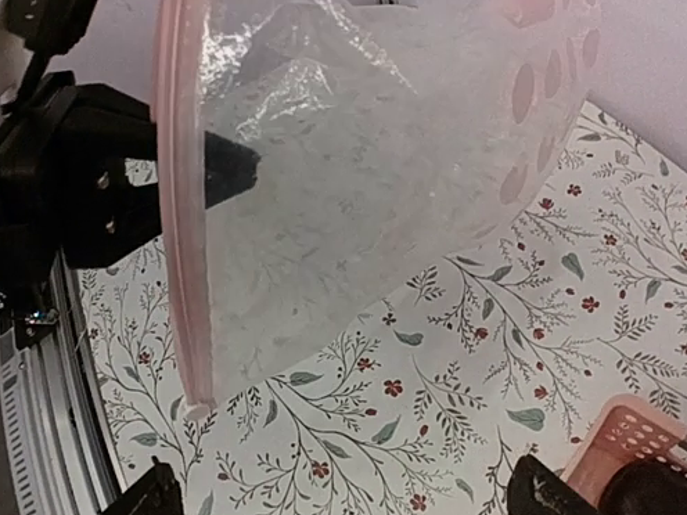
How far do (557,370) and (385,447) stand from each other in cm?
16.3

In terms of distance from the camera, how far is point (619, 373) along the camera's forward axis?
360 millimetres

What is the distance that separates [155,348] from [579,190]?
1.638ft

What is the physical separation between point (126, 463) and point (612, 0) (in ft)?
2.400

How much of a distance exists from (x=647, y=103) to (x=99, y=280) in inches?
28.84

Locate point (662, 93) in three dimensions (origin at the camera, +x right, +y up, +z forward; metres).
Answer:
(0.375, 0.189, 0.443)

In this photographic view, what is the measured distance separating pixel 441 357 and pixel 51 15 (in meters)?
0.384

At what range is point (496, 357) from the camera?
39.9cm

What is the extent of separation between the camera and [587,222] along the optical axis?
45.3 cm

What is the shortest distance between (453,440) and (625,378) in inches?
6.40

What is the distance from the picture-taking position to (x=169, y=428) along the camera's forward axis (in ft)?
1.402

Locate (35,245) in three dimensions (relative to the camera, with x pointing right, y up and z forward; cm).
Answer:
(-10.6, 0.3, 13.9)

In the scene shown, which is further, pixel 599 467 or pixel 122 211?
pixel 599 467

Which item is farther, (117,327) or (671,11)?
(117,327)

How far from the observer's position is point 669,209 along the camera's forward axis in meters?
0.434

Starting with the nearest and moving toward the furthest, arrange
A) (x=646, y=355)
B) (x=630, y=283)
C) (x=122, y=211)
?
(x=122, y=211)
(x=646, y=355)
(x=630, y=283)

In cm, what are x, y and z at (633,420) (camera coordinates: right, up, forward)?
(20.3, -11.5, 27.5)

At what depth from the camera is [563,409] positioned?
358mm

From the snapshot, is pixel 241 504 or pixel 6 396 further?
pixel 6 396

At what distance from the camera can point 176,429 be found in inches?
16.71

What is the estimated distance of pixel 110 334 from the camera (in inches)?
20.04

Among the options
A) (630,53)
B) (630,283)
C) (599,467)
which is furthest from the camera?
(630,53)

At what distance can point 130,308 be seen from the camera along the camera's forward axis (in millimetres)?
526
